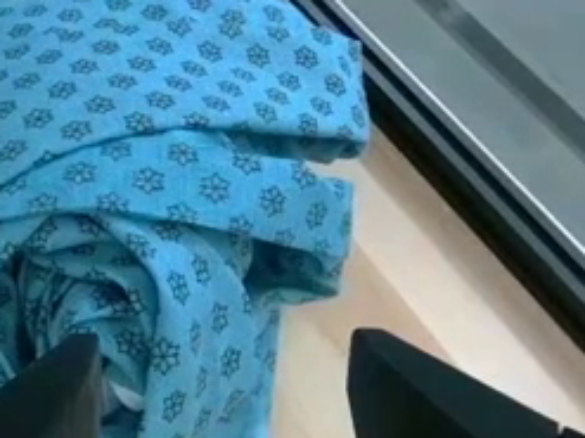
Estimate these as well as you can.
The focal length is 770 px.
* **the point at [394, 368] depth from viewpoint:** 93 mm
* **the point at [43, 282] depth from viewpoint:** 211 mm
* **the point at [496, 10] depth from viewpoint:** 1911 mm
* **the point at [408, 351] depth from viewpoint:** 100 mm
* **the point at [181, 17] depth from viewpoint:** 289 mm
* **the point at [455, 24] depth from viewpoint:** 1852 mm
